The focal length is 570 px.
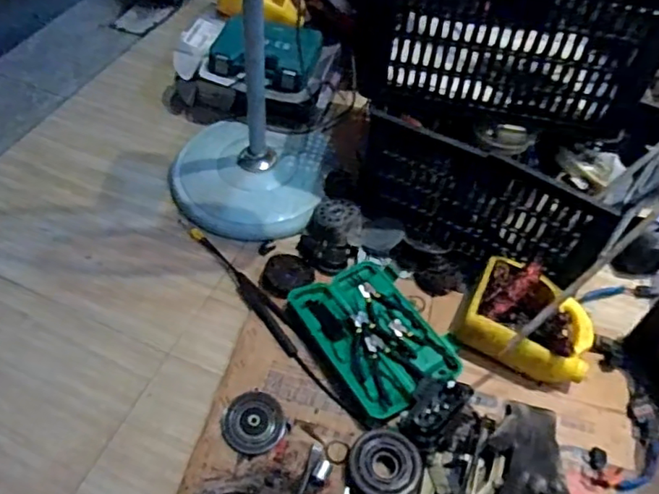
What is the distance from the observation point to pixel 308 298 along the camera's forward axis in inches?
43.06

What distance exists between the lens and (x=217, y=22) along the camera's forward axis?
4.925ft

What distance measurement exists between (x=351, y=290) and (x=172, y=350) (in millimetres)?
361

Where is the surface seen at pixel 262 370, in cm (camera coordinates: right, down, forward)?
(-12.1, 22.4, 102.6)

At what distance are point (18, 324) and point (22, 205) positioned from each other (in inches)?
11.33

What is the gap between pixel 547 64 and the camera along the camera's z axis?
3.257 ft

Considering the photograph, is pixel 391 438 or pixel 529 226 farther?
pixel 529 226

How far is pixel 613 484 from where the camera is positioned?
0.935 m

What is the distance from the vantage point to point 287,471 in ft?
2.993

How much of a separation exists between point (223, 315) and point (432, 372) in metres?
0.404

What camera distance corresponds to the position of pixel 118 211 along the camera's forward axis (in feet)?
4.093

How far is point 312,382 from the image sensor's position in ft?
3.345

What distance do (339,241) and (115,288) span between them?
0.465 meters

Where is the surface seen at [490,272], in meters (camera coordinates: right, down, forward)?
(0.297, 0.047, 1.074)

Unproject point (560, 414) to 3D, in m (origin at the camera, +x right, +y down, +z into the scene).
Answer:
(0.400, 0.290, 1.014)

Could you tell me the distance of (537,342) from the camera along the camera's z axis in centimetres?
98.5

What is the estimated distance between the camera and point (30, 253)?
44.32 inches

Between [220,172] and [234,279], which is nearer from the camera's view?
[234,279]

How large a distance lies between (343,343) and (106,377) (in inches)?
16.79

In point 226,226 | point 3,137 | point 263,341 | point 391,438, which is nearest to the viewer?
point 391,438

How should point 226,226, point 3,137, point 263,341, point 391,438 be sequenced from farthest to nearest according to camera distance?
1. point 3,137
2. point 226,226
3. point 263,341
4. point 391,438

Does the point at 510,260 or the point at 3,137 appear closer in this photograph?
the point at 510,260

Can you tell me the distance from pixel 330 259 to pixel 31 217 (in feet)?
2.103
